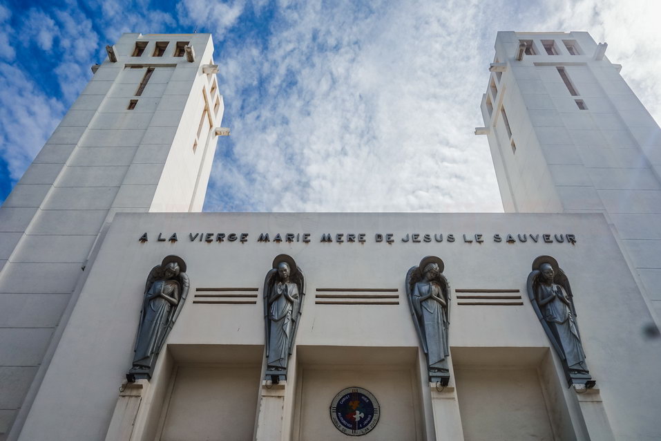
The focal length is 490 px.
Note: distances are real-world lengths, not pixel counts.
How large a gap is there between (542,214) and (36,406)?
45.0 ft

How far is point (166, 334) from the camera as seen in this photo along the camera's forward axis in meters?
11.9

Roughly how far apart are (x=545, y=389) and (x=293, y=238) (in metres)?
7.39

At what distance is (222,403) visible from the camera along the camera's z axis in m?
11.9

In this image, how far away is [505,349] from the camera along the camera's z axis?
11633mm

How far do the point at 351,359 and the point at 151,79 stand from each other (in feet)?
58.2

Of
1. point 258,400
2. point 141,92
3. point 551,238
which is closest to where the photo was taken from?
point 258,400

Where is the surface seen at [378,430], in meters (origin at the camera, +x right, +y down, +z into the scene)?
(1.10, 4.86, 11.41)

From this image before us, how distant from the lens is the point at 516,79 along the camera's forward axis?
23328mm

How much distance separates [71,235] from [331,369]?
400 inches

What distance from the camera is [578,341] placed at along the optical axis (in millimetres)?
11297

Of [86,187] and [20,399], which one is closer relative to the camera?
[20,399]

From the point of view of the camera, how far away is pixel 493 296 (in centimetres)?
1252

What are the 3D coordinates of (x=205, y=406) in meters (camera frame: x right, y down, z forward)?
(-2.99, 4.45, 11.81)

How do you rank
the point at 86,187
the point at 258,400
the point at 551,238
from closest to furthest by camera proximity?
the point at 258,400
the point at 551,238
the point at 86,187

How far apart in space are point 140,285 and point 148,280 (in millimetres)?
441

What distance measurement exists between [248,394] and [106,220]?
860 cm

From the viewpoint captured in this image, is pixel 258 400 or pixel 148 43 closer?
pixel 258 400

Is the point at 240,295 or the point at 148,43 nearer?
the point at 240,295

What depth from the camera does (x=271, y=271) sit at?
41.4ft

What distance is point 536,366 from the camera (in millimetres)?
12047

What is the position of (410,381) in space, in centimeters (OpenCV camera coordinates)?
(196, 396, 1212)

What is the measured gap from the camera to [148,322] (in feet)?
38.5
